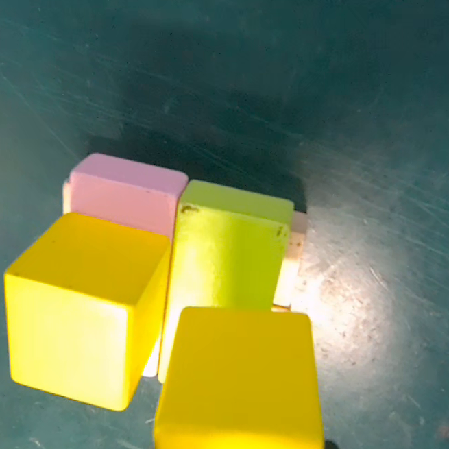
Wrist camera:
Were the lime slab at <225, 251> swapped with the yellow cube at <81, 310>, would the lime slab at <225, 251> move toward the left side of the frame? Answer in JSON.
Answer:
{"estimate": "yes"}
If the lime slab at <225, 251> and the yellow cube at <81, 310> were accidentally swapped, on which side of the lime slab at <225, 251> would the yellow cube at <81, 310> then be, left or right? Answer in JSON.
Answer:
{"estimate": "right"}
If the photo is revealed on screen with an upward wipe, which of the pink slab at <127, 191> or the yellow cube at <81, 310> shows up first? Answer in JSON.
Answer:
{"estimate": "the yellow cube"}
